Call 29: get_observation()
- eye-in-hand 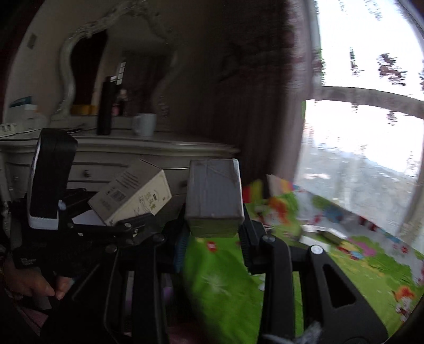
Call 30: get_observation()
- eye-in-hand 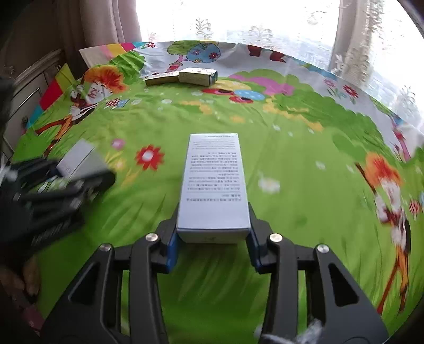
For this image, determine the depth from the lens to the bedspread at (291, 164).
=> Approx. 16.1 centimeters
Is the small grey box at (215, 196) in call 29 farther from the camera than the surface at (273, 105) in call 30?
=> Nope
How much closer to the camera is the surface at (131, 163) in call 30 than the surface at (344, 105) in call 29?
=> 34.9 centimeters
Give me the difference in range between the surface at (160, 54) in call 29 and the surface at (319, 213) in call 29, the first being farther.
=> Approx. 31.9 centimeters
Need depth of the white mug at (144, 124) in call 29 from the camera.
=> Approx. 55.2 centimeters
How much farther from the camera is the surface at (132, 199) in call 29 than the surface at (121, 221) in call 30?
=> 3.8 centimeters
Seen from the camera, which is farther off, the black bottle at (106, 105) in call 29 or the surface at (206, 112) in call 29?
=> The surface at (206, 112) in call 29
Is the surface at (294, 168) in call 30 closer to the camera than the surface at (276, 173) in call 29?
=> Yep
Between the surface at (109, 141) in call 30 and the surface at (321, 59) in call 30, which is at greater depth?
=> The surface at (321, 59) in call 30
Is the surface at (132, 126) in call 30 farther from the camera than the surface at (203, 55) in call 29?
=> Nope
